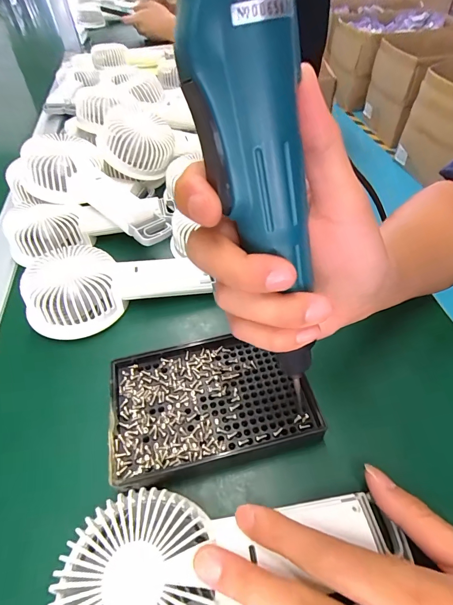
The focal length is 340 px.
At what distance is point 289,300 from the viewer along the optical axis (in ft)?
0.511

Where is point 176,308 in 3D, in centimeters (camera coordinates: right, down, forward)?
(-4.7, 0.6, 31.5)

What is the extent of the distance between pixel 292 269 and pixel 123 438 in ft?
0.534

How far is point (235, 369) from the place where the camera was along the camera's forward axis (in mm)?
257

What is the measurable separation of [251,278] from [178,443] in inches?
5.33

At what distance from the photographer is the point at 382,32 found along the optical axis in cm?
197.5

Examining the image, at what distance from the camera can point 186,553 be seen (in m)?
0.165

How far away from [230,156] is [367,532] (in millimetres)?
198

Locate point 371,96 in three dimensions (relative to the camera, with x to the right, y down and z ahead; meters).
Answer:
(0.867, -1.231, 2.016)

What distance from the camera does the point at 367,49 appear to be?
204.1 centimetres

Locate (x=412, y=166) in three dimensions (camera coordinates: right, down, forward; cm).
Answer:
(89.5, -65.5, 162.7)

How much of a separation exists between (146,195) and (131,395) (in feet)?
0.861

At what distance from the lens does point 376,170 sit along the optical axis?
2.020 metres

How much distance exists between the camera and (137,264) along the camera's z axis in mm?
311

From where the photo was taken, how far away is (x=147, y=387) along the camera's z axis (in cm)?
24.8

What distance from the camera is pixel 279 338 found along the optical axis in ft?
0.542

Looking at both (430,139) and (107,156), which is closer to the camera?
(107,156)

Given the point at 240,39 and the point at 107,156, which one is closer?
the point at 240,39

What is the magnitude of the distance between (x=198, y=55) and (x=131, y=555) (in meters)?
0.213

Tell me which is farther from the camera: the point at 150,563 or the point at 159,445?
the point at 159,445

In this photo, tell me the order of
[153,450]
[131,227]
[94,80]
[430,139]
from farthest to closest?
[430,139] → [94,80] → [131,227] → [153,450]

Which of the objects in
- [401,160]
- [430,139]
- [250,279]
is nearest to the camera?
[250,279]

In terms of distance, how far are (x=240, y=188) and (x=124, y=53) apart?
30.44 inches
